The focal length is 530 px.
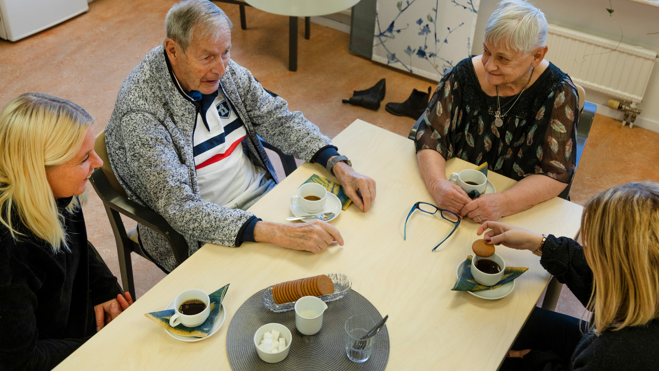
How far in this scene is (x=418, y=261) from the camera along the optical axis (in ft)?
5.02

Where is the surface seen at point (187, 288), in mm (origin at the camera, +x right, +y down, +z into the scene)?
(-376, 273, 1414)

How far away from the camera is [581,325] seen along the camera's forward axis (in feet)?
5.37

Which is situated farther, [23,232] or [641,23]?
[641,23]

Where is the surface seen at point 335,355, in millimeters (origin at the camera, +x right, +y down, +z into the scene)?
(14, 408, 1280)

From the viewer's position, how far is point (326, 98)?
3.89 metres

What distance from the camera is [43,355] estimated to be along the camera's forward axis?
1.37 metres

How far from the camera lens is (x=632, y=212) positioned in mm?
1130

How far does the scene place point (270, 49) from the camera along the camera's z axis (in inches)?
173

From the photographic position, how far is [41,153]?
1.30 metres

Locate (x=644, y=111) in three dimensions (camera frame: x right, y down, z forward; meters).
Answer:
(2.16, -0.50, 3.60)

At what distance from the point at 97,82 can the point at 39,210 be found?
2812 mm

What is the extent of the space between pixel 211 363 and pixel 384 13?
3.37m

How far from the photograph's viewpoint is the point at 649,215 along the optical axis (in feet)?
3.67

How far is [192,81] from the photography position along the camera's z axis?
175cm

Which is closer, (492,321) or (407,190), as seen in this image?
(492,321)

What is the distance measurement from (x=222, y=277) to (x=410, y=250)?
1.79ft

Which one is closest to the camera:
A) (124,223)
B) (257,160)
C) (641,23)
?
(257,160)

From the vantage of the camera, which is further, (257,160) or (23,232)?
(257,160)

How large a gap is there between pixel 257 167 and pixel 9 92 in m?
2.49

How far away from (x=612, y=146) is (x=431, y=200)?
2.34 meters

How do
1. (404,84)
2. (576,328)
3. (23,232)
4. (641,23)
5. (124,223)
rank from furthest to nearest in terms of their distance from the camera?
1. (404,84)
2. (641,23)
3. (124,223)
4. (576,328)
5. (23,232)

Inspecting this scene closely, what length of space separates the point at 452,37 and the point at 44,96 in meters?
3.04
